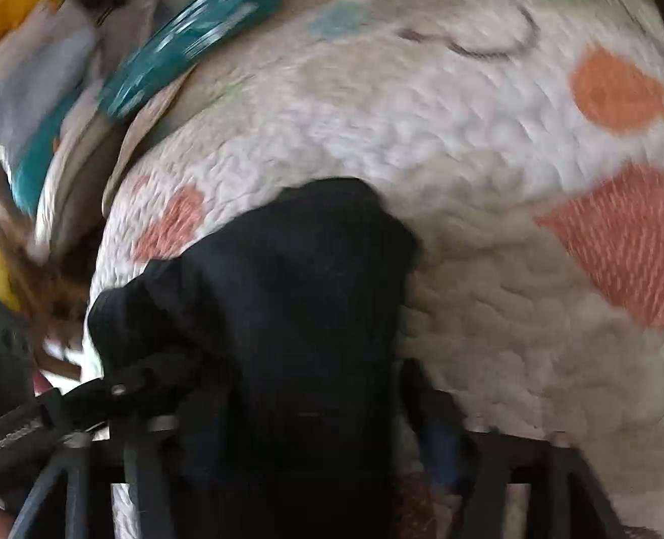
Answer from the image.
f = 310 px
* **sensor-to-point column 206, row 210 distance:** 22.1 cm
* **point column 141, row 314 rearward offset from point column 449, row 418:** 4.7 cm
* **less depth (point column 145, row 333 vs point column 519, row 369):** Point column 519, row 369
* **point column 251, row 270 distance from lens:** 10.1 cm
